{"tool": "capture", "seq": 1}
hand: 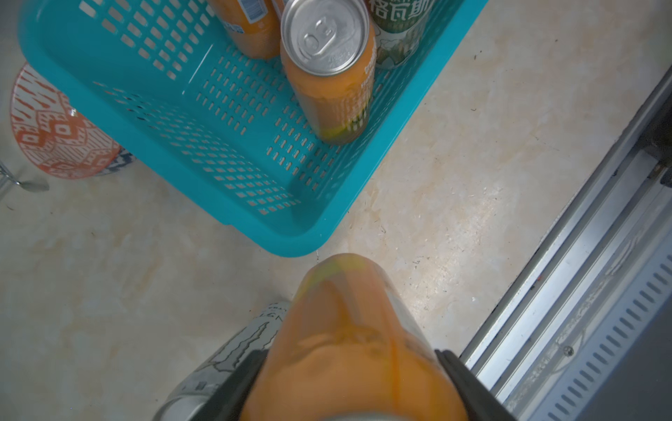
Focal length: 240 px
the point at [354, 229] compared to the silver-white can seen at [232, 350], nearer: The silver-white can seen at [232, 350].
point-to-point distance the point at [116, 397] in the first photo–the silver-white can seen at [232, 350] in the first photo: 0.249 m.
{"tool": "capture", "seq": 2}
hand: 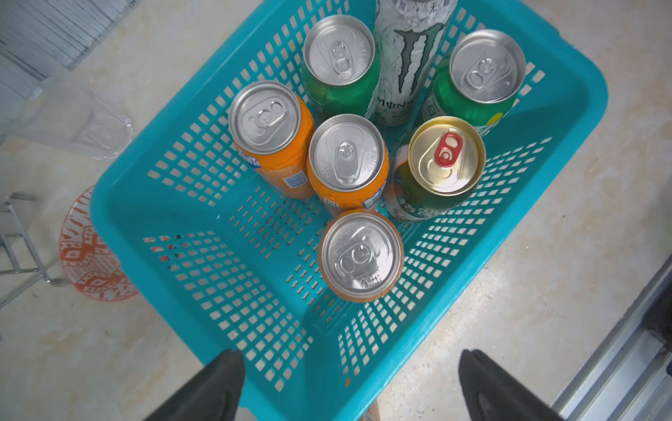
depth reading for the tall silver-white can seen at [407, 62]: 0.185 m.
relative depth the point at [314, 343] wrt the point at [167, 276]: 0.062 m.
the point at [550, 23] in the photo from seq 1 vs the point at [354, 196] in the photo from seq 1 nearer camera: The point at [354, 196] in the photo from seq 1.
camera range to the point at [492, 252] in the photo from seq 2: 0.167 m.
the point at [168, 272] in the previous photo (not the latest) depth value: 0.269 m.
